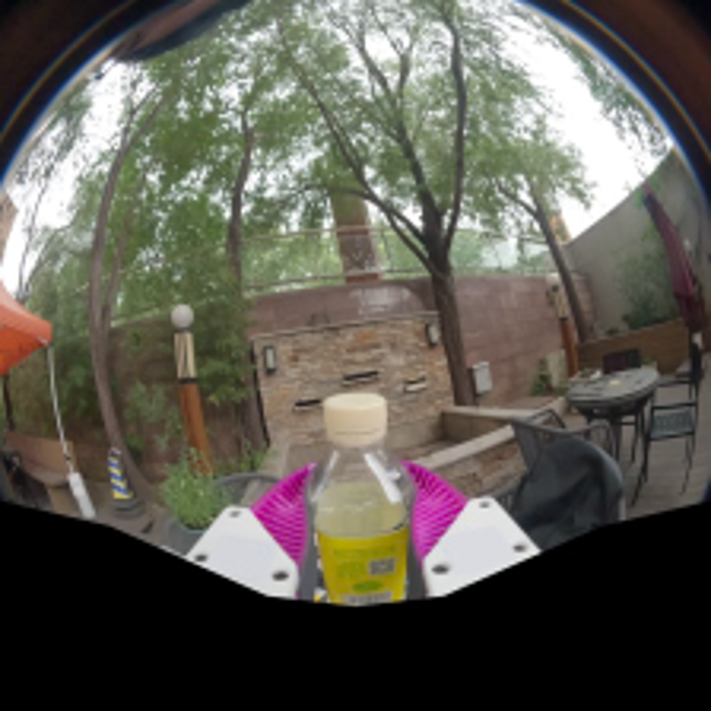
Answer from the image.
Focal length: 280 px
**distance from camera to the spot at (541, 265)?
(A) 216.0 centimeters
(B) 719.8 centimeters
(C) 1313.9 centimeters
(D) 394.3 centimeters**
D

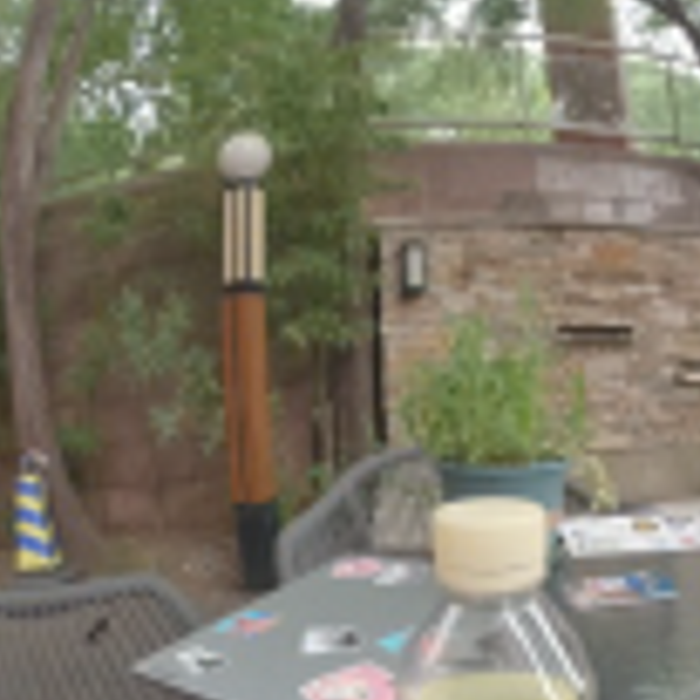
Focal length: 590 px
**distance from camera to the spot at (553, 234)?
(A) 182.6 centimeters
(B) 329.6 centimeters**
B

